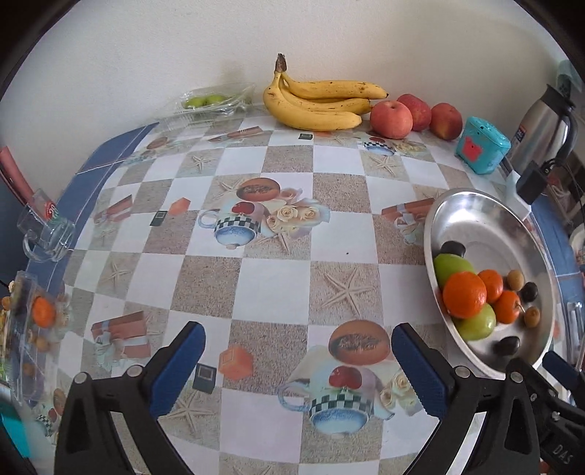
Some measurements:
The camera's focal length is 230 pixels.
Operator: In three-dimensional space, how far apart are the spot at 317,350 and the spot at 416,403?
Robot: 103 millimetres
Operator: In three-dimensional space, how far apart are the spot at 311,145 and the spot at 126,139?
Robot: 494 millimetres
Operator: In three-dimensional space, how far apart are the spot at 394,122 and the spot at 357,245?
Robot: 229 millimetres
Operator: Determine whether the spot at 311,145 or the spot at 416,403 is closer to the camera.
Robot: the spot at 416,403
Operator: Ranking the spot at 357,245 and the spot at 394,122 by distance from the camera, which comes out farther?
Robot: the spot at 394,122
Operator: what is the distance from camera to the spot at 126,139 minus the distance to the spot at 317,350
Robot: 224 millimetres
